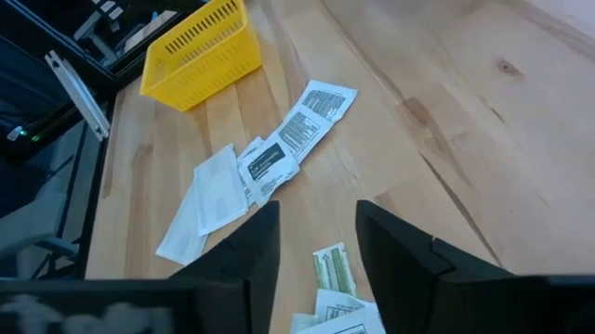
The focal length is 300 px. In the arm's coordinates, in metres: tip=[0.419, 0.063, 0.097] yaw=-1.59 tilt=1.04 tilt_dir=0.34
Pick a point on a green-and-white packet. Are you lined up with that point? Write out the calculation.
Green-and-white packet: pixel (331, 269)
Going straight down, the gripper lands at: (401, 277)
Gap right in the picture ~ -0.044 m
Gap up in the picture ~ 0.010 m
Picture right, in the arm's axes = (cos(yaw), sin(yaw)) = (cos(-1.59), sin(-1.59)) = (-0.019, -1.000)
Picture up, in the arm's axes = (-sin(yaw), cos(yaw)) = (1.000, -0.019)
Move = gap right * picture right + gap up * picture up = -0.044 * (-0.019, -1.000) + 0.010 * (1.000, -0.019) = (0.011, 0.044) m
Target = tip + move = (0.419, 0.063) + (0.011, 0.044) = (0.430, 0.107) m
Length of the move = sqrt(0.011**2 + 0.044**2) = 0.045 m
Lined up (within 0.02 m)? 0.045 >= 0.02, so no
